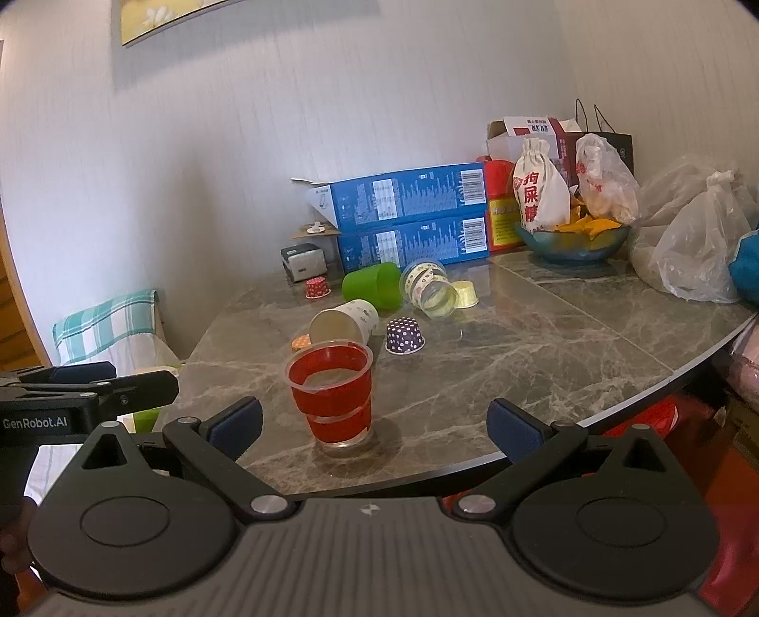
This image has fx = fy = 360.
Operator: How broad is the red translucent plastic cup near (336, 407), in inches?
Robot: 2.4 in.
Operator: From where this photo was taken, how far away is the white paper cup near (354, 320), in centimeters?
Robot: 39.4 cm.
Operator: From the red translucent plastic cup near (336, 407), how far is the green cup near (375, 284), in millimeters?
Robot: 281 mm.
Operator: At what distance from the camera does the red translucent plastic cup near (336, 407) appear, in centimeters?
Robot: 26.4 cm.
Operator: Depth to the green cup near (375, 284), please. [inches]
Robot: 20.4 in.
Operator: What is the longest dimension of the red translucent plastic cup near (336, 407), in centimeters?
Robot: 9.0 cm.
